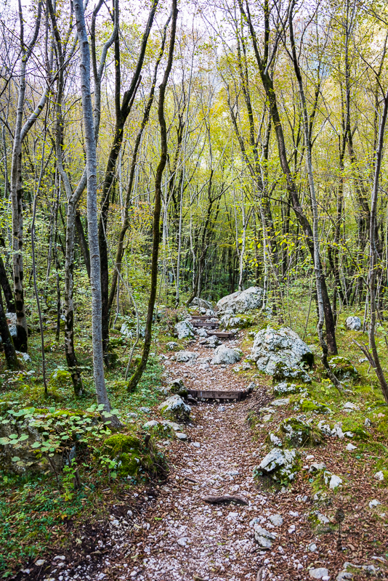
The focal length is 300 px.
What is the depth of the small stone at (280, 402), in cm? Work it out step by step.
Endpoints: (271, 404), (289, 400)
Real span ≈ 34.3 cm
Span in pixels = √((289 - 271)² + (404 - 400)²) = 18 px
Distance from the camera = focal length · real span / span in pixels = 300 · 34.3 / 18 = 571.7 cm
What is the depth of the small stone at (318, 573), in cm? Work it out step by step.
Endpoints: (309, 574), (328, 571)
Real span ≈ 15.8 cm
Span in pixels = √((328 - 309)² + (574 - 571)²) = 19 px
Distance from the camera = focal length · real span / span in pixels = 300 · 15.8 / 19 = 249.5 cm
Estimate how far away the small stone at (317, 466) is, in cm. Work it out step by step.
Endpoints: (308, 468), (325, 465)
Real span ≈ 20.2 cm
Span in pixels = √((325 - 308)² + (468 - 465)²) = 17 px
Distance from the camera = focal length · real span / span in pixels = 300 · 20.2 / 17 = 356.5 cm
